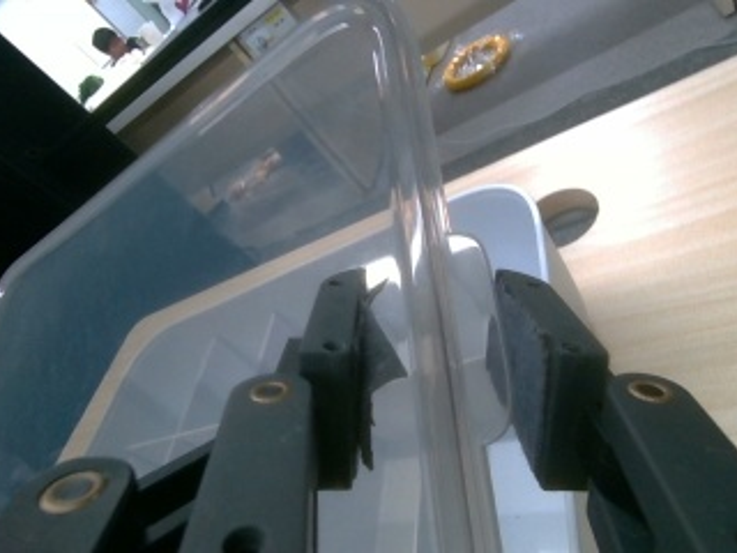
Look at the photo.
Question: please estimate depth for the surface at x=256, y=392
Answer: About 7.0 centimetres.

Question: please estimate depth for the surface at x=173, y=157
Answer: About 24.0 centimetres.

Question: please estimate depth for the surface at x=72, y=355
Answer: About 26.8 centimetres.

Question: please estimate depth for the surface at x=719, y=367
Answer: About 19.9 centimetres.

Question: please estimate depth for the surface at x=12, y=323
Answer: About 28.7 centimetres.

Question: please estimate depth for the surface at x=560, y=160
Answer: About 32.5 centimetres.

